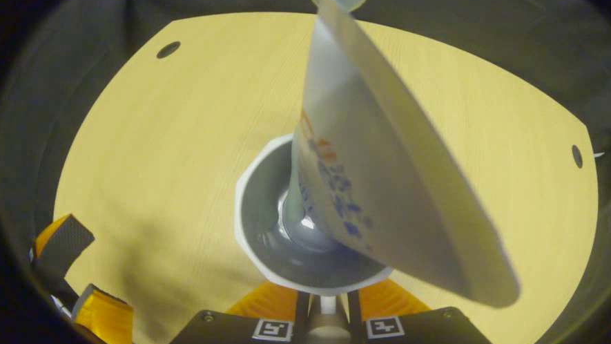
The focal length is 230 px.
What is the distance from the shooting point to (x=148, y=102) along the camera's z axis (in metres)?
0.270

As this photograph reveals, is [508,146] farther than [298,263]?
Yes

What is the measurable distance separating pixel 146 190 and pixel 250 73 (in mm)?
219

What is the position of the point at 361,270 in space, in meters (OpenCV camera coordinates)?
(0.024, 0.051, 0.089)

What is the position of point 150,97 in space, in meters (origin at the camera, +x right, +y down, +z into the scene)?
(-0.254, -0.131, 0.273)

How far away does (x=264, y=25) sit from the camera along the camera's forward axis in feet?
1.010

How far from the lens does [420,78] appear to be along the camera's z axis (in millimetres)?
241

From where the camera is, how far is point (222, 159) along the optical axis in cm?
22.6

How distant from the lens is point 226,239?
0.200 m

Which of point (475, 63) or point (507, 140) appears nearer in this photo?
point (507, 140)

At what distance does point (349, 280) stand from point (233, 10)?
0.646m

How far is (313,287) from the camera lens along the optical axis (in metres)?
0.078

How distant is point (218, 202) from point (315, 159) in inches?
7.03

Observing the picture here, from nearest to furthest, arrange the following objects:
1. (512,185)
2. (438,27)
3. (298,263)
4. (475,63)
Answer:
(298,263), (512,185), (475,63), (438,27)

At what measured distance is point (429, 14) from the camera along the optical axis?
0.264 m

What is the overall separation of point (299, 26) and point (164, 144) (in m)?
0.295

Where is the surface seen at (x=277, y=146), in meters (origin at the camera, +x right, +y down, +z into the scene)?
(-0.012, -0.012, 0.093)

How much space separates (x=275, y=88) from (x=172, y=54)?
0.271 metres

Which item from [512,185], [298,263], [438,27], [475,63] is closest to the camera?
[298,263]

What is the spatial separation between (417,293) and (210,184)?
24.1 centimetres

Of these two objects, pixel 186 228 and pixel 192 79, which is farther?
pixel 192 79

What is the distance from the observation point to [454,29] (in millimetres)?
265

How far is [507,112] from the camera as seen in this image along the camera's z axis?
0.212 m
